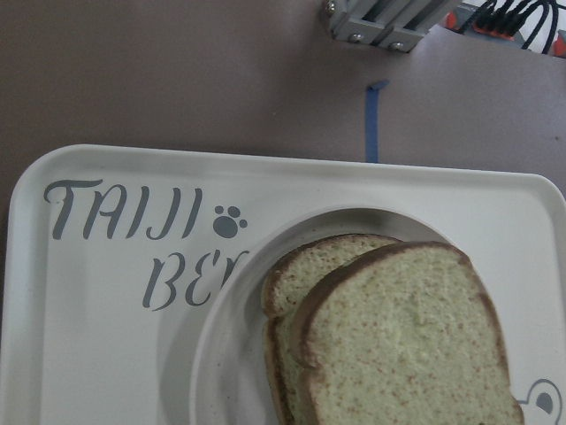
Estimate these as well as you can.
Which is the far one, the point at (x=508, y=180) or the point at (x=221, y=96)? Answer in JSON.
Answer: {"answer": "point at (x=508, y=180)"}
Which is the closer of the two, the point at (x=379, y=294) or the point at (x=216, y=258)? Answer in JSON.
Answer: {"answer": "point at (x=379, y=294)"}
I'd like the distance from the camera to the point at (x=144, y=72). (Unit: inches) Answer in JSON.
Answer: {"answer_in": 9.5}
